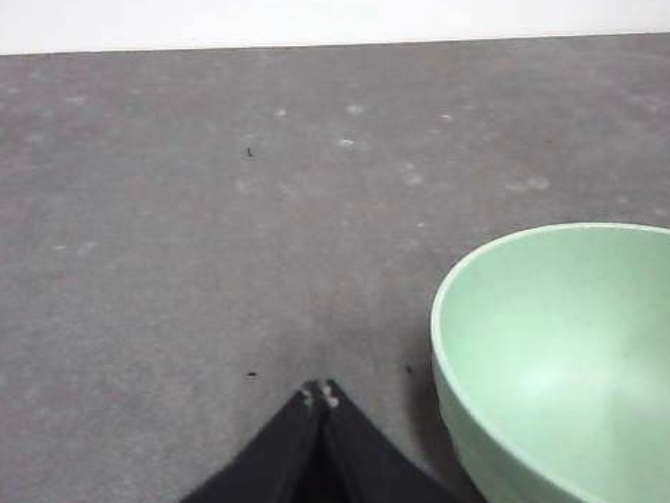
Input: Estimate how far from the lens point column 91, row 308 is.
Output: Maybe 35 cm.
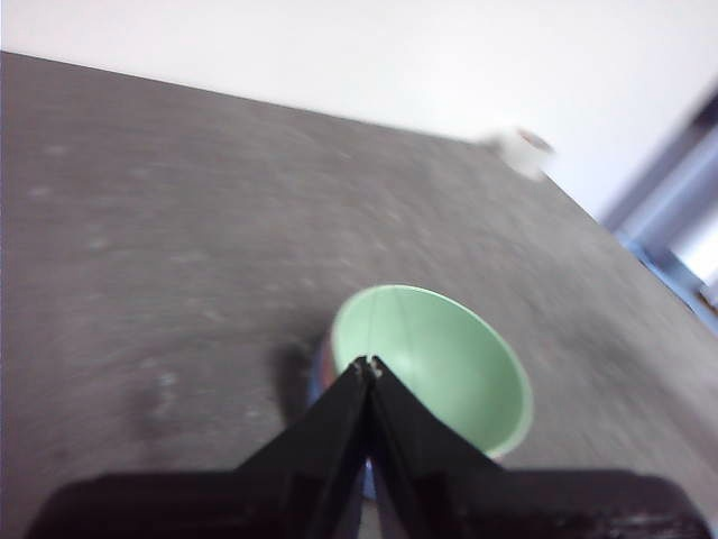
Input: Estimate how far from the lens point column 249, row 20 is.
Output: Maybe 71 cm.
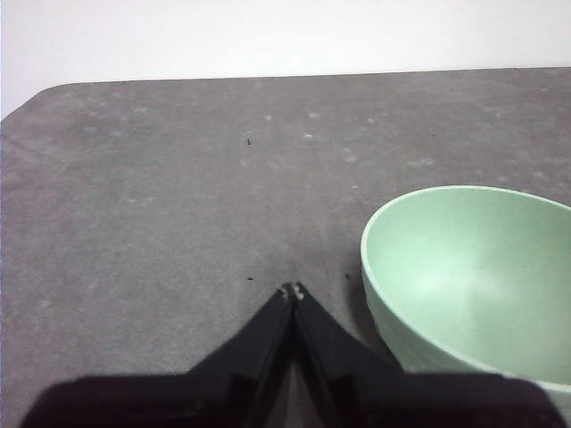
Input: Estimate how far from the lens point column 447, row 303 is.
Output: Maybe 28 cm.
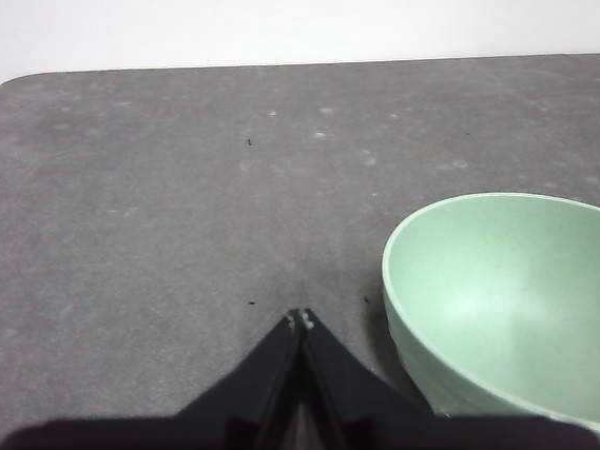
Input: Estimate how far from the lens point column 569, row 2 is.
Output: Maybe 74 cm.
